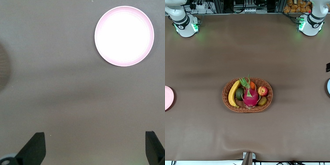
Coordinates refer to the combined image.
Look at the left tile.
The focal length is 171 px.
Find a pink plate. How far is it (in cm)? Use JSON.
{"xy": [123, 35], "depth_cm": 57.5}
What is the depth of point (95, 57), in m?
0.601
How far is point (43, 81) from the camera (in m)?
0.624
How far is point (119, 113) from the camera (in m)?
0.641
